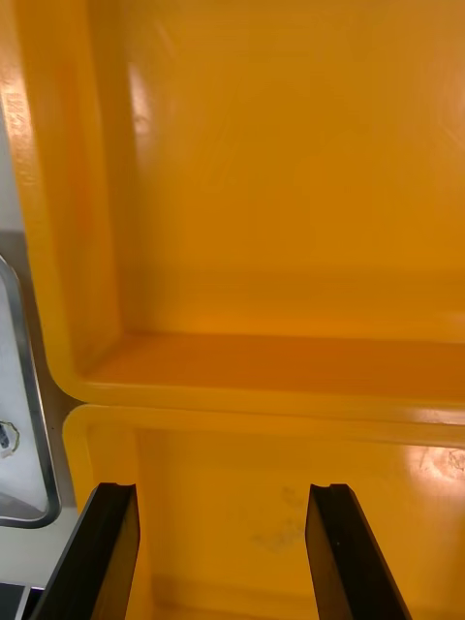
(1) From the camera, how far is point x=139, y=559 in cm? Leave out the unit.
Solution: 34.5
(2) What is the depth value of the shiny metal tray at x=40, y=465 in cm? Leave out the unit.
Solution: 30.6
(3) What distance separates point x=139, y=559 from the shiny metal tray at x=40, y=465 in cm? Leave out the unit.
Solution: 13.0
